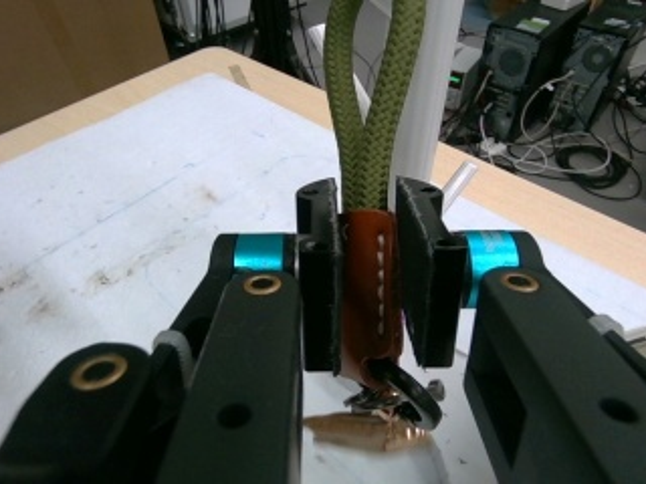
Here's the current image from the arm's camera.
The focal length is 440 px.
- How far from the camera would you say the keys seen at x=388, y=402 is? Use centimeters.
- 10 cm.
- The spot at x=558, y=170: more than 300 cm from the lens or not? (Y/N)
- N.
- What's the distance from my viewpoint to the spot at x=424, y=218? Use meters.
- 0.09 m.
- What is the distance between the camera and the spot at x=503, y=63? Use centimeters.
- 134 cm.
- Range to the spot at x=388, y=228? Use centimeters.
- 10 cm.
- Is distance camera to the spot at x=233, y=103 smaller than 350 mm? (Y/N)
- N.
